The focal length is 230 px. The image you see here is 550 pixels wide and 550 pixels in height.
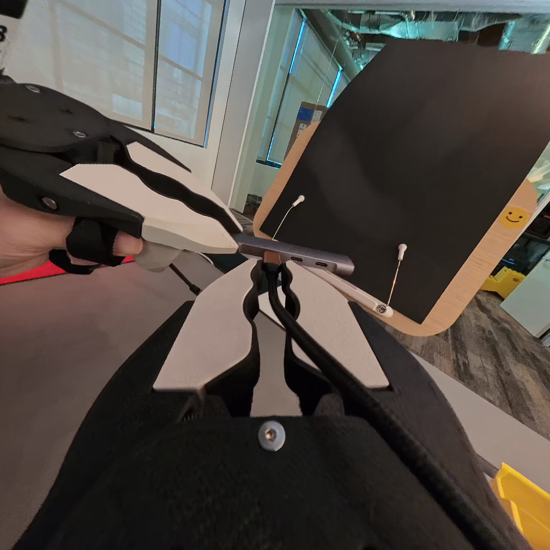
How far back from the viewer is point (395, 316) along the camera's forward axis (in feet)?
1.021

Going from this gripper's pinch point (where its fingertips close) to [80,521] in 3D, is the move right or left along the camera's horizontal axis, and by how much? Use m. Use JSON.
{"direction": "left", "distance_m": 0.032}

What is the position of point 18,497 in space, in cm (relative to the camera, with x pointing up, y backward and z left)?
(-16.3, -16.9, 18.8)

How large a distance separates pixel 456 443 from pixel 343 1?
346.8 centimetres

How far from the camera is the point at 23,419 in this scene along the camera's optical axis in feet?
0.678

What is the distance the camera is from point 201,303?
9.4 cm

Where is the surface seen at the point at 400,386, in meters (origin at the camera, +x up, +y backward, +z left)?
(-0.031, -0.064, -0.035)

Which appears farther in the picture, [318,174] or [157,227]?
[318,174]

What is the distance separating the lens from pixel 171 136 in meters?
2.798

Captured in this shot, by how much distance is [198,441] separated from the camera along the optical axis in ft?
0.161

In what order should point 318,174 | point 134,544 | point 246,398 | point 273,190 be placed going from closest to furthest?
point 134,544 < point 246,398 < point 318,174 < point 273,190

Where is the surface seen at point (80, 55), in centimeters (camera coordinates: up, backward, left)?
(184.7, -193.8, 163.5)

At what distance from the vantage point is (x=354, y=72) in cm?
461.3

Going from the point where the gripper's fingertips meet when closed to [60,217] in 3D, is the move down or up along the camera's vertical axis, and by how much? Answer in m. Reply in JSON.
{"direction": "up", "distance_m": 0.026}

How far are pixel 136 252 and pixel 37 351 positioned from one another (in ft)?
0.780

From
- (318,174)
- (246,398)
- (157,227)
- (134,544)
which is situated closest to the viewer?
(134,544)

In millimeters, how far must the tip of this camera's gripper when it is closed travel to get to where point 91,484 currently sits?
116

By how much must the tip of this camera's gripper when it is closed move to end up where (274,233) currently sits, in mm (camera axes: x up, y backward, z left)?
(65, -254, -1)

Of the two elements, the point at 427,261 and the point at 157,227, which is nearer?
the point at 157,227

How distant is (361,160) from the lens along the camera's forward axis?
35.8 cm

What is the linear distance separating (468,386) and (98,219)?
7.504 feet

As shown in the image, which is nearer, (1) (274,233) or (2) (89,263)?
(2) (89,263)

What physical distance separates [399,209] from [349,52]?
5.375m

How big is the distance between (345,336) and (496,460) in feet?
1.493

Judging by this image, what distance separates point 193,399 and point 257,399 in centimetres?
26.2

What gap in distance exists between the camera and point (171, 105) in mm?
2641

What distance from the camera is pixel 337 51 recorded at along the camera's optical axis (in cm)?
406.3
